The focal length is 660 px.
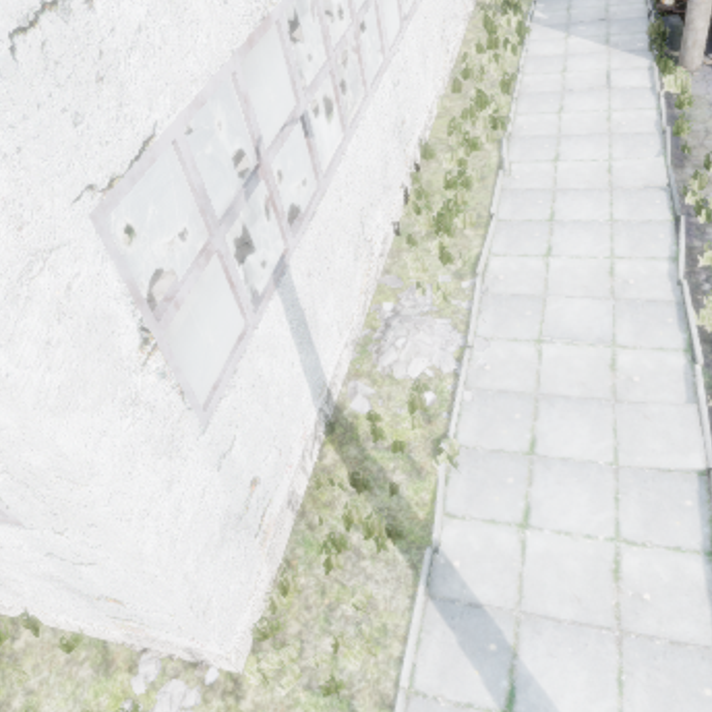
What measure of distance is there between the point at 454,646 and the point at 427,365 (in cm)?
393

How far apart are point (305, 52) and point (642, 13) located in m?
9.39

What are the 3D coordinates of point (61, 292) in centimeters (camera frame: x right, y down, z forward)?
(-195, -43, 433)

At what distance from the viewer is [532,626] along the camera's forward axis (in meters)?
7.29

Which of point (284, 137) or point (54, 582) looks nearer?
point (54, 582)

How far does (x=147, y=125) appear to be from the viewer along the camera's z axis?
197 inches

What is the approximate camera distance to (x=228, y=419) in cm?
671

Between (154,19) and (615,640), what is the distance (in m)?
7.24

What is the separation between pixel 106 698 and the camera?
7580mm

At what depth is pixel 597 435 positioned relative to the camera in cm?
867

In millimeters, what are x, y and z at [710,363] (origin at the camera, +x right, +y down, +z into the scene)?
(4822, 56, 9107)

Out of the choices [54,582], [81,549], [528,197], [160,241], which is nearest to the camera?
[81,549]

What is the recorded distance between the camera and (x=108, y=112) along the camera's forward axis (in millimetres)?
4575

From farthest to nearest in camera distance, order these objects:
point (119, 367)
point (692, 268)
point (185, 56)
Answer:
point (692, 268)
point (185, 56)
point (119, 367)

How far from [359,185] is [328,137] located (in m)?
0.89

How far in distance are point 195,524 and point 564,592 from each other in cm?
403

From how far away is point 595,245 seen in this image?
11.1m

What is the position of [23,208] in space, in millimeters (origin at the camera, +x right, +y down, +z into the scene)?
(-2030, -917, 3953)

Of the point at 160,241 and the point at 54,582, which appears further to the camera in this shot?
the point at 160,241

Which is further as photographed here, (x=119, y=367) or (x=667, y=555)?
(x=667, y=555)

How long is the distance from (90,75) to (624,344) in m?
7.91

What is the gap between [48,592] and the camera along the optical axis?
7201 mm

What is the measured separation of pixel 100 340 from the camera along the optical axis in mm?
4752
